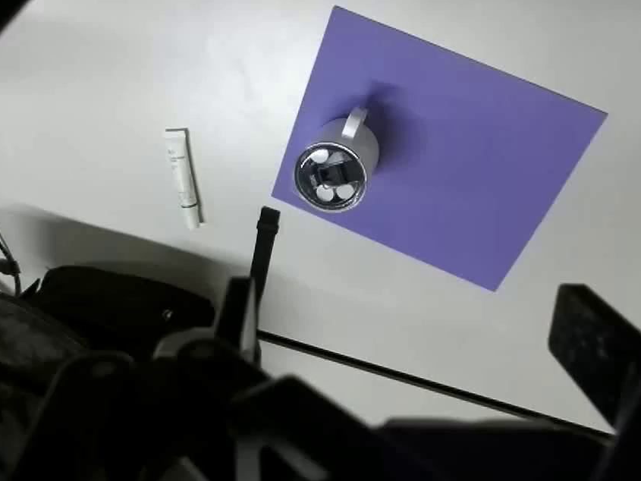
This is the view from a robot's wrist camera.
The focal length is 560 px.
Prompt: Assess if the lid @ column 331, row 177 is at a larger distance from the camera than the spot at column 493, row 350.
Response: no

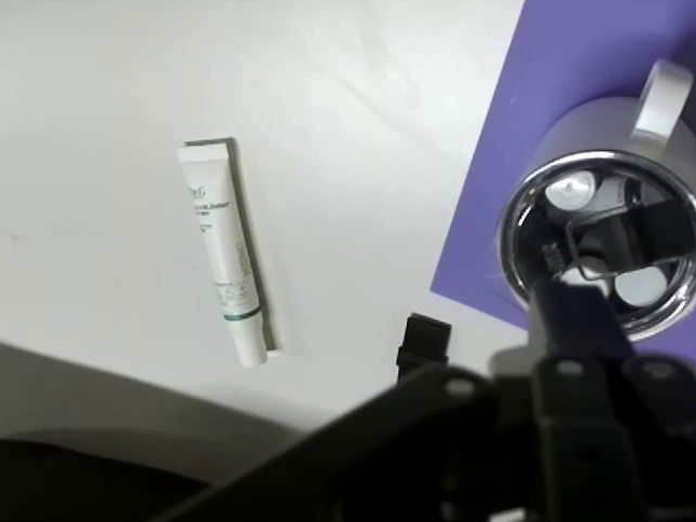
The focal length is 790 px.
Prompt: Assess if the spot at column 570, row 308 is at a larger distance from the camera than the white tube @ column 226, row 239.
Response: no

